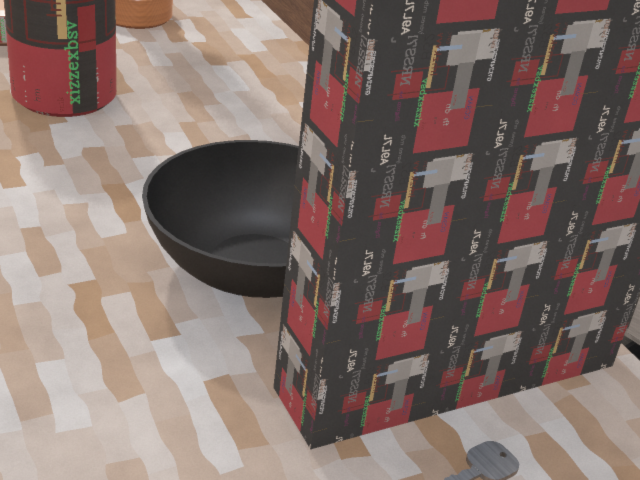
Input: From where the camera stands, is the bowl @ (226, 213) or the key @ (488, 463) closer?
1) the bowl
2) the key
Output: 2
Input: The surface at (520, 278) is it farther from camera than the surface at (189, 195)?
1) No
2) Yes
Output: 1
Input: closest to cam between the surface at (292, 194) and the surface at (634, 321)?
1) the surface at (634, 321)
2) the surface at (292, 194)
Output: 2
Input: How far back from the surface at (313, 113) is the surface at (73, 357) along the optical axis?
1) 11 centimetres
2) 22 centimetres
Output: 1
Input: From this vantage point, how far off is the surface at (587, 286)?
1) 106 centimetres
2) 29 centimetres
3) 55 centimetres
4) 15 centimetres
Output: 3
